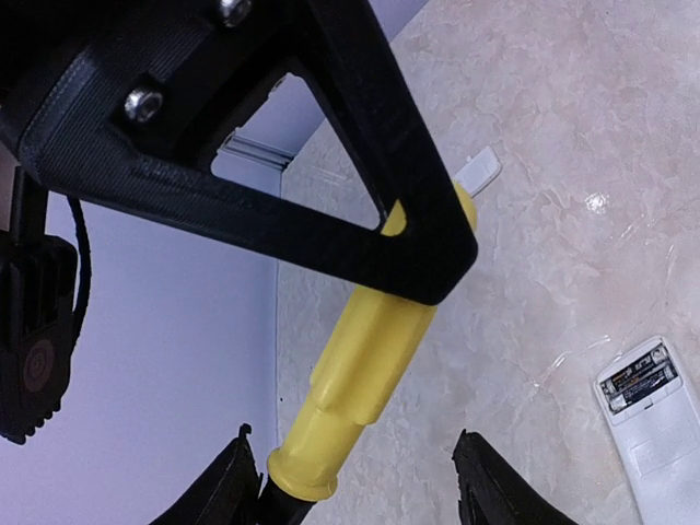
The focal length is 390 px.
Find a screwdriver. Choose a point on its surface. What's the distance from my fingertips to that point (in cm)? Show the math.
Where the fingertips would meet: at (355, 454), depth ≈ 9.4 cm
Screwdriver: at (371, 340), depth ≈ 7.9 cm
Ahead = object depth − fingertip depth = 7.9 − 9.4 = -1.5 cm
Right of the fingertips ≈ 0.3 cm
Down from the fingertips ≈ -3.5 cm
Straight-line distance = √(ahead² + right² + down²) = √((-1.5)² + 0.3² + (-3.5)²) = 3.8 cm
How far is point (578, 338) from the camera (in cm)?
21.9
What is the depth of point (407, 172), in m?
0.067
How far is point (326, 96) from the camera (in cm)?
7.0
